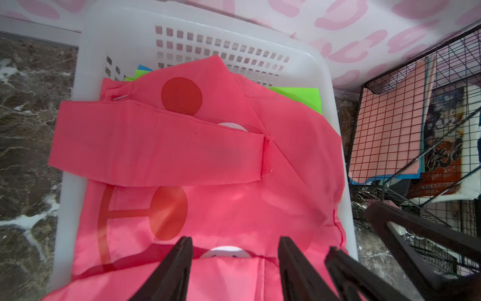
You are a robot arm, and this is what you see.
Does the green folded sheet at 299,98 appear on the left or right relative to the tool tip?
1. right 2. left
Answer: 1.
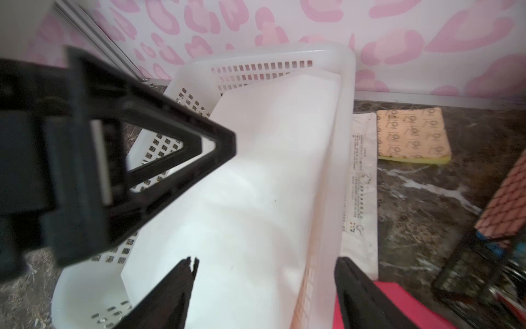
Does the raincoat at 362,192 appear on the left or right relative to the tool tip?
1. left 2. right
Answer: 2.
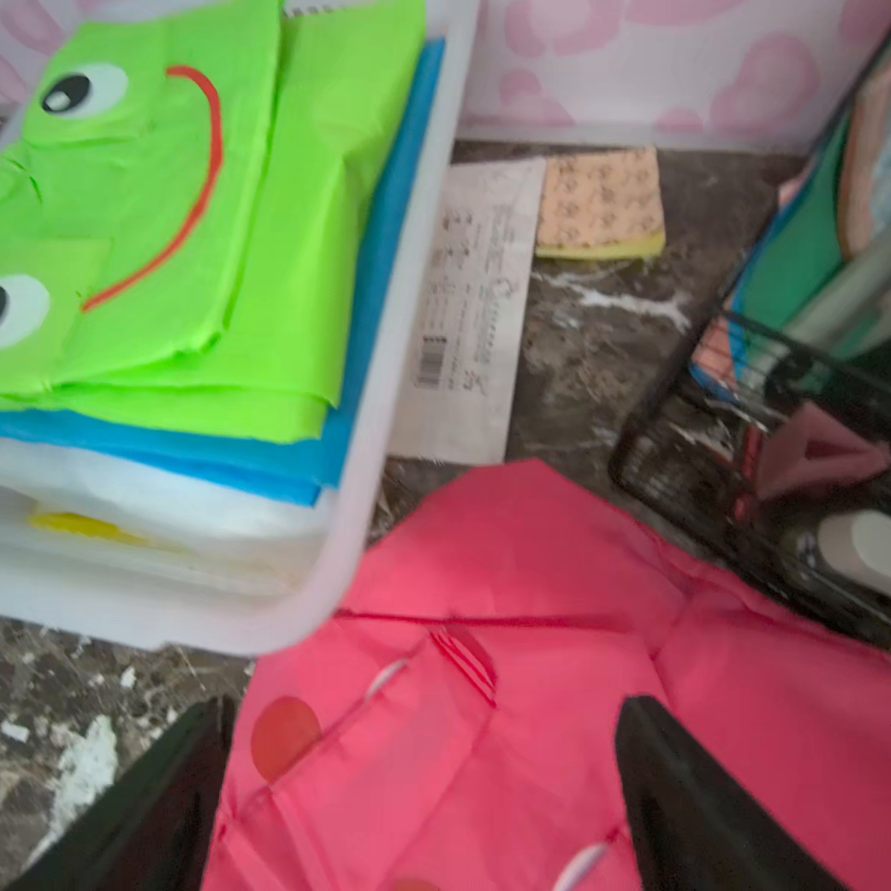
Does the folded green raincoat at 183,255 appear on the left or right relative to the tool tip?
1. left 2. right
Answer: 1.
